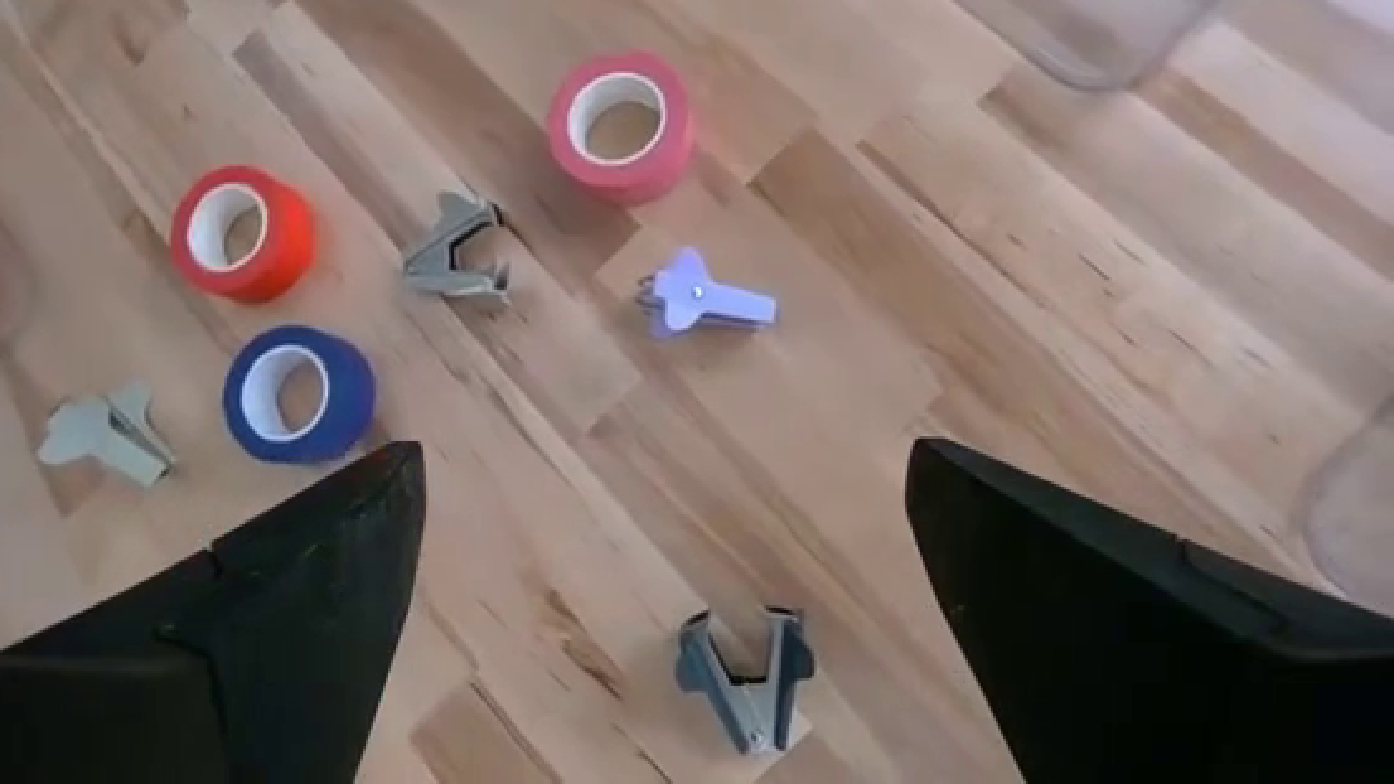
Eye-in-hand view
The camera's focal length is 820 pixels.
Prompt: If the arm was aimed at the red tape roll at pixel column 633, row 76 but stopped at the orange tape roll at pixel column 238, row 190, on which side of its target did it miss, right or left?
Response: left

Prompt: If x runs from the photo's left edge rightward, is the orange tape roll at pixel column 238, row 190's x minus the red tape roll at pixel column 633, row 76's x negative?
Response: yes

